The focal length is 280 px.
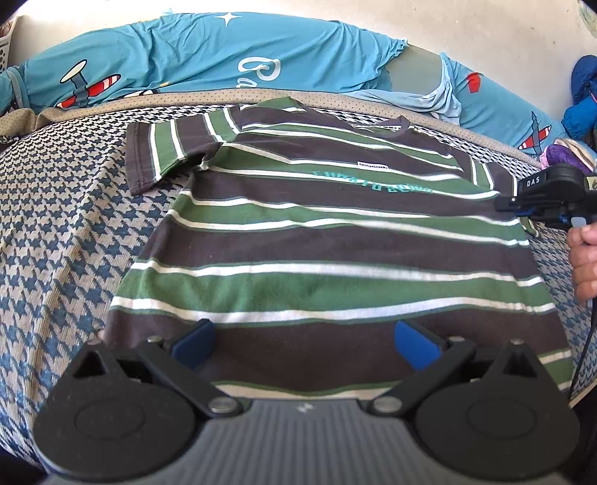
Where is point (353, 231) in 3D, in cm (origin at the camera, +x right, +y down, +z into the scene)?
(3.8, -2.0, 21.2)

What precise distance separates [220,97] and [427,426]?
1.662 feet

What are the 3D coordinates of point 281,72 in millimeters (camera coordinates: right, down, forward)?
(-43, -335, 425)

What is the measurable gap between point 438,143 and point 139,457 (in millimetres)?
497

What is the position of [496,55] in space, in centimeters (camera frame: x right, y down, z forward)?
(52.9, -55.8, 47.2)

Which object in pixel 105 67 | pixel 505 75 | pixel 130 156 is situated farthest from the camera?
pixel 505 75

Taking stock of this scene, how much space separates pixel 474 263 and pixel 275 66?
452mm

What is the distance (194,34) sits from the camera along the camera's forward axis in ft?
1.159

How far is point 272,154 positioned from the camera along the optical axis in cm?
28.5

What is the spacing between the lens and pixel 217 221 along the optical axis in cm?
21.4

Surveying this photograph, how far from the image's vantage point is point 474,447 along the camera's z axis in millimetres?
41

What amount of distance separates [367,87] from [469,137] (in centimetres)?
25.9

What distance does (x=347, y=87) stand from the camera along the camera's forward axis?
45.1 cm

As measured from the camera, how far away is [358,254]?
19.7 cm

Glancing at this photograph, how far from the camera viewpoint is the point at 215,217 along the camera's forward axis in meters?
0.216

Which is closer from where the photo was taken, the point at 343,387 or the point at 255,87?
the point at 343,387

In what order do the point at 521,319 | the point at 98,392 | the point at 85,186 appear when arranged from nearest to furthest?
the point at 98,392
the point at 521,319
the point at 85,186

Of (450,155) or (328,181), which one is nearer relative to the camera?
(328,181)

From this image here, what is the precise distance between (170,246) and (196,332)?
0.293 ft

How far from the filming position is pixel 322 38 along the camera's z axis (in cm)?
39.7

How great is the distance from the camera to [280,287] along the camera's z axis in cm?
17.0

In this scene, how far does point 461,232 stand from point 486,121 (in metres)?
0.510

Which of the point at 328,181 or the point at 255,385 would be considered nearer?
the point at 255,385
